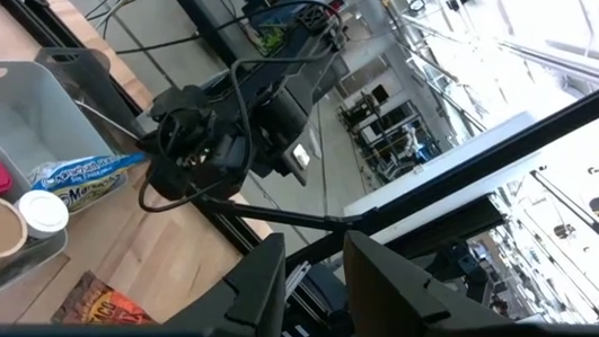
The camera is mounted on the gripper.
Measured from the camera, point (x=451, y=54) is 453 centimeters away.
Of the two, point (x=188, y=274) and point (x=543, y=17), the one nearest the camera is point (x=188, y=274).
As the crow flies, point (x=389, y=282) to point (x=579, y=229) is 464 centimeters.
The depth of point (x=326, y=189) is 378 centimeters.
